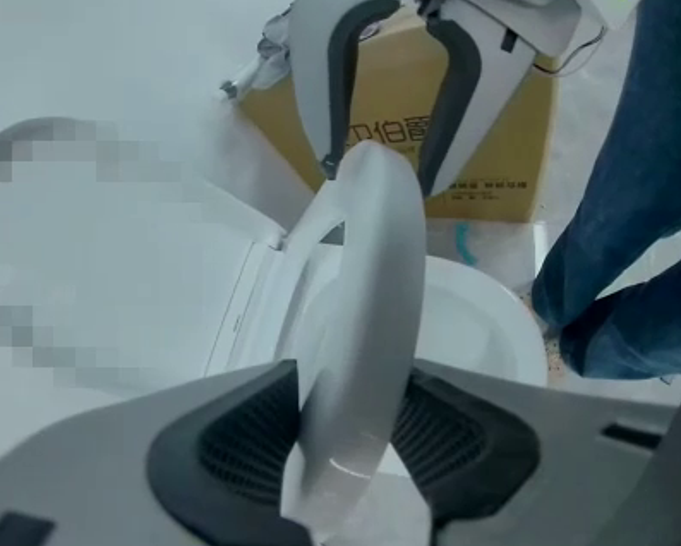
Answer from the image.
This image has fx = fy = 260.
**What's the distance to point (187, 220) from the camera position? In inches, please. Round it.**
17

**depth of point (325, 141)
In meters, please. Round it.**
0.11

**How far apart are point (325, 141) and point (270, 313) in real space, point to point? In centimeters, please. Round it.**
43

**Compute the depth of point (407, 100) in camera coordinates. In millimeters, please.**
482

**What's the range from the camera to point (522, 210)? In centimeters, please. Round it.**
69

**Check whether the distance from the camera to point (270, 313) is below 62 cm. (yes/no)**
Yes

